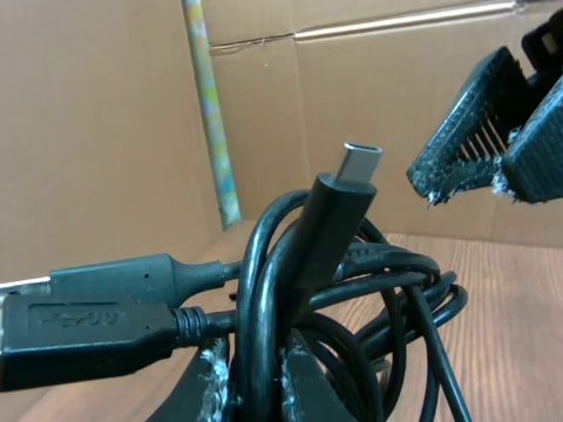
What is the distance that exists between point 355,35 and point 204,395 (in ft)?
2.532

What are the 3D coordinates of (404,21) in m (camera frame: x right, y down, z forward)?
(0.217, -0.337, 0.684)

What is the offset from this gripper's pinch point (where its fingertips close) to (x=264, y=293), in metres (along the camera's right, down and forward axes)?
(0.002, -0.016, -0.012)

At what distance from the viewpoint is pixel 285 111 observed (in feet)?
2.800

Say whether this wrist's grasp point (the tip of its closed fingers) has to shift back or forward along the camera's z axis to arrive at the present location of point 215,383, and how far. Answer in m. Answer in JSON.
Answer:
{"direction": "back", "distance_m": 0.031}

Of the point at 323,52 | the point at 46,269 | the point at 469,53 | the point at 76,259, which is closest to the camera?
the point at 46,269

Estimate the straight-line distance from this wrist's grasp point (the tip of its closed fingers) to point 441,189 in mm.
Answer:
121

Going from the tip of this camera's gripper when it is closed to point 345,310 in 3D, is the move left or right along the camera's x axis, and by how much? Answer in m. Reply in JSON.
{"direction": "right", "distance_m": 0.115}

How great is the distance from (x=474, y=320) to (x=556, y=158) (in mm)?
579

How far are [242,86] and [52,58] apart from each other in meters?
0.413

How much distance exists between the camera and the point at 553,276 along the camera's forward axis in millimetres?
679

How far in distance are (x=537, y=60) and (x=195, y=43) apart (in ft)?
2.584

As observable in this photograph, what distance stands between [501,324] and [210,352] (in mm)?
641

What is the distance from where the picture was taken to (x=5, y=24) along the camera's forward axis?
48.4 centimetres

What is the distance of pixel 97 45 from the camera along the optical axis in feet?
2.016

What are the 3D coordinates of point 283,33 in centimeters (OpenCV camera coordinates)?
(0.3, -36.3, 77.9)

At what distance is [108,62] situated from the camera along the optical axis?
0.636m

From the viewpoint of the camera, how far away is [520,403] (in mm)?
472

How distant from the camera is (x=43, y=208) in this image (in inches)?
21.83

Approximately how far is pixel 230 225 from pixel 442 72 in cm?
61.0

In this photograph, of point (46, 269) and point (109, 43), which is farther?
point (109, 43)

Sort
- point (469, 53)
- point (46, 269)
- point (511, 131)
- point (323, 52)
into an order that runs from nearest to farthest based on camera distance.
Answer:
point (511, 131) → point (46, 269) → point (469, 53) → point (323, 52)

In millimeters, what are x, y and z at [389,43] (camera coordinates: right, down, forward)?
(199, -308, 708)

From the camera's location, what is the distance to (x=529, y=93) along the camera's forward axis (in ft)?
0.597

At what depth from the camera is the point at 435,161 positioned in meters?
0.176

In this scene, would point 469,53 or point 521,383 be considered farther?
point 469,53

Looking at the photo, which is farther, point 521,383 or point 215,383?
point 521,383
